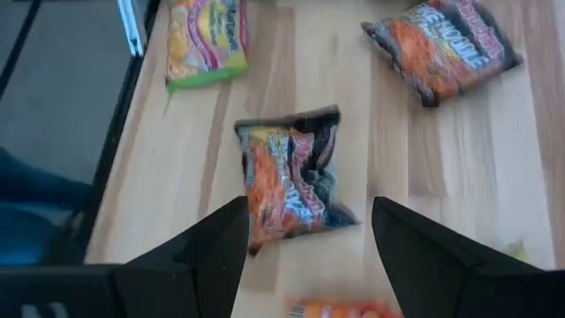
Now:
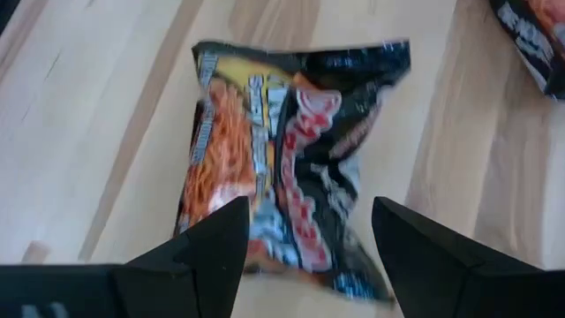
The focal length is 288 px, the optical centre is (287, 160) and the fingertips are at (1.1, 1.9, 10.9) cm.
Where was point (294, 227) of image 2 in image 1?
[305, 197]
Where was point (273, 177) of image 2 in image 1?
[291, 179]
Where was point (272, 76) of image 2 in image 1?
[279, 132]
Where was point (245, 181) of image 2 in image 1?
[278, 185]
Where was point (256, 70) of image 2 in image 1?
[270, 130]
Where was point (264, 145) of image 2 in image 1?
[283, 166]
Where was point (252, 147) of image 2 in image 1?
[278, 169]
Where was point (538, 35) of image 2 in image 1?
[410, 77]
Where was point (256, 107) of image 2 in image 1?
[275, 149]
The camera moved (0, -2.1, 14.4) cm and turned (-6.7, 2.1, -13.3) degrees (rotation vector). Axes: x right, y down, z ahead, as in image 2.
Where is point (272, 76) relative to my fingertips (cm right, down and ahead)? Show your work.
Match in image 1: (279, 132)
Lens distortion: small, but the parallax is too slight for a reliable depth
Depth ≈ 15.5 cm
Right of the camera = (x - centre x) × depth / focal length = (272 - 287) × 15.5 / 288 = -0.8 cm
Down from the camera = (y - centre y) × depth / focal length = (76 - 160) × 15.5 / 288 = -4.5 cm
From the fingertips = (right, down, depth) - fingertips = (-0.8, -4.5, 15.5) - (1.1, 1.9, 10.9) = (-1.9, -6.4, 4.6) cm
Between the fingers? no
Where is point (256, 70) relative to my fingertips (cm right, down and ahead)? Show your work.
Match in image 1: (270, 130)
Lens distortion: small, but the parallax is too slight for a reliable depth
Depth ≈ 15.7 cm
Right of the camera = (x - centre x) × depth / focal length = (256 - 287) × 15.7 / 288 = -1.7 cm
Down from the camera = (y - centre y) × depth / focal length = (70 - 160) × 15.7 / 288 = -4.9 cm
From the fingertips = (right, down, depth) - fingertips = (-1.7, -4.9, 15.7) - (1.1, 1.9, 10.9) = (-2.8, -6.8, 4.8) cm
Between the fingers? no
